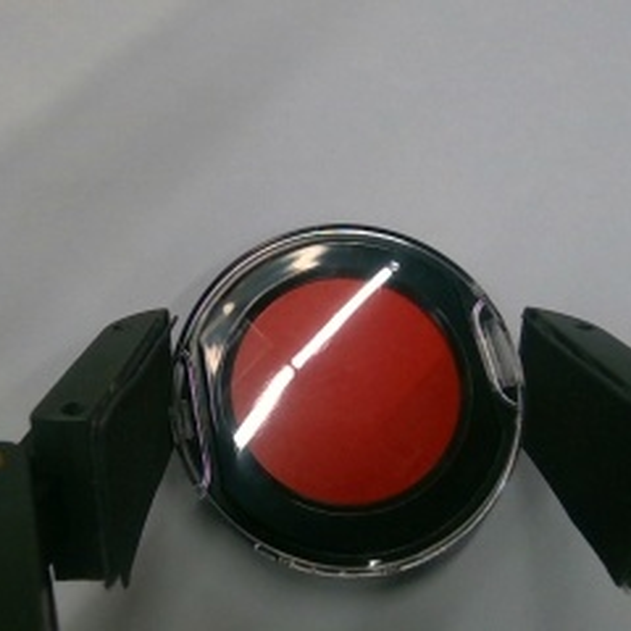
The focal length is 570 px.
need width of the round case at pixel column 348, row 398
0.052 m
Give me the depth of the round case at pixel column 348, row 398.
0.085 m
